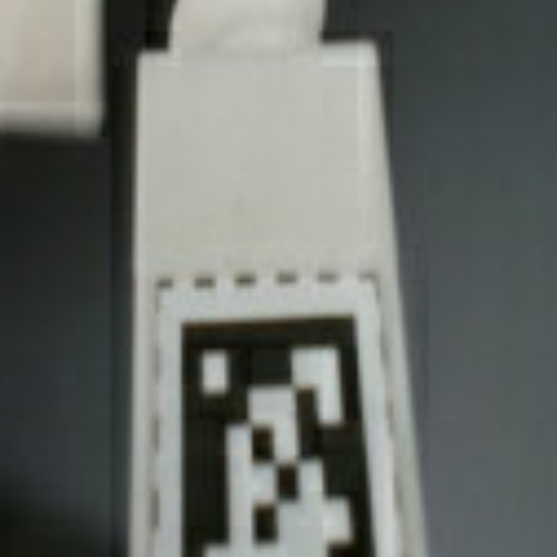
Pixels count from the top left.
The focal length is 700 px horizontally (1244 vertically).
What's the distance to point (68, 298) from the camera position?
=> 7.2 inches.
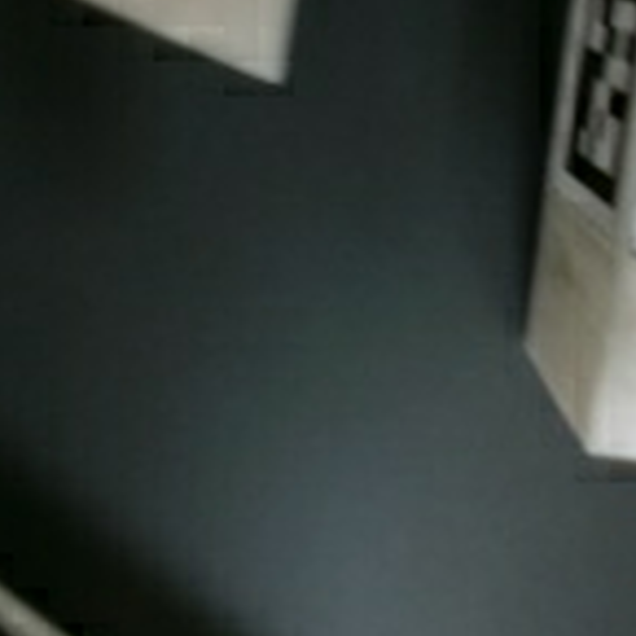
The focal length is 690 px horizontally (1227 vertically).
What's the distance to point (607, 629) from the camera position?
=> 5.9 inches.
